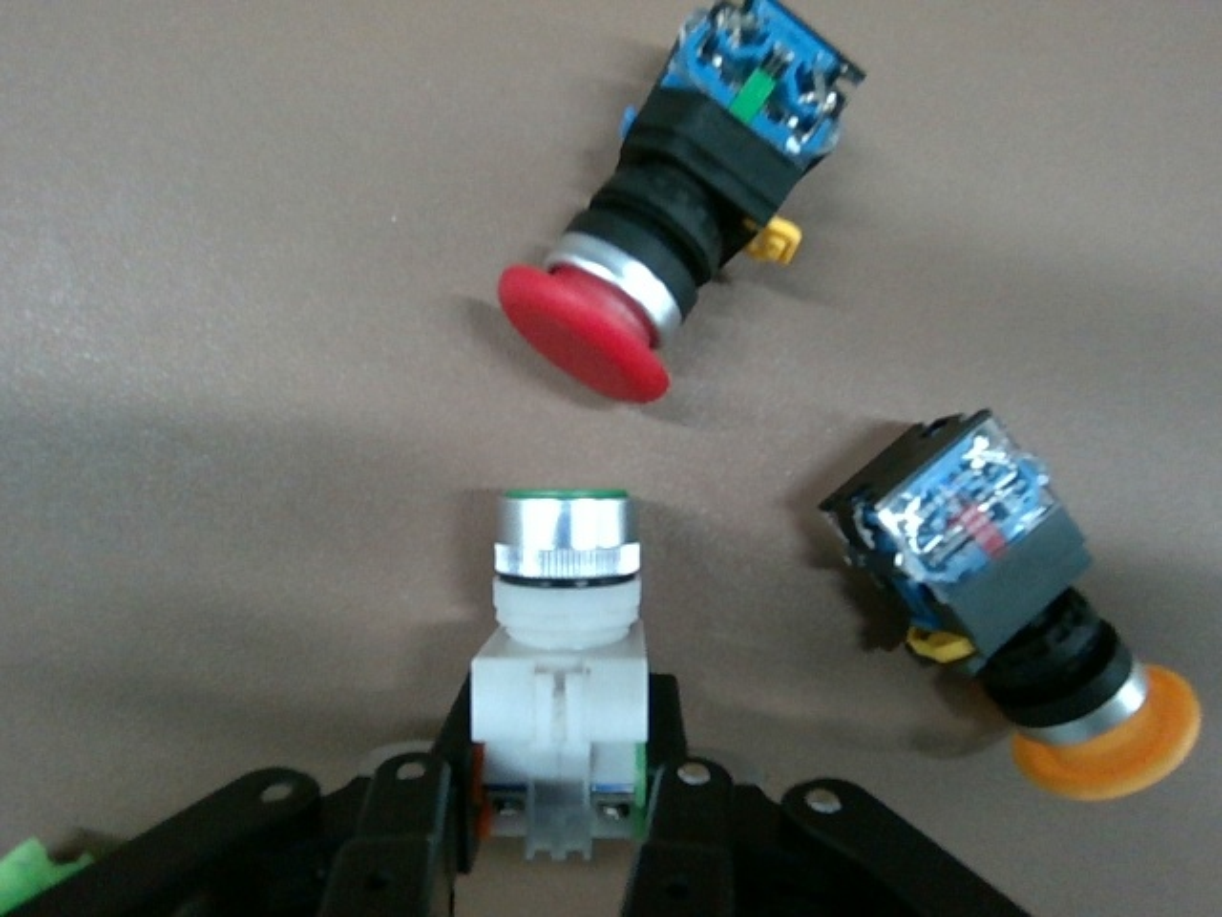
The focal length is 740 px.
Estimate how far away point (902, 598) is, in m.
0.159
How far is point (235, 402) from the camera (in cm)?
15.2
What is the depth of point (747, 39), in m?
0.140
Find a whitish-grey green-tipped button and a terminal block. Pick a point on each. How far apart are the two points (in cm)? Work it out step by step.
Whitish-grey green-tipped button: at (558, 533), depth ~ 12.9 cm
Terminal block: at (739, 113), depth ~ 13.8 cm
Gap across the image ~ 8.4 cm
Depth gap = 13.8 - 12.9 = 0.9 cm
Straight-line distance = sqrt(gap across the image**2 + depth gap**2) = sqrt(8.4**2 + 0.9**2) = 8.4 cm
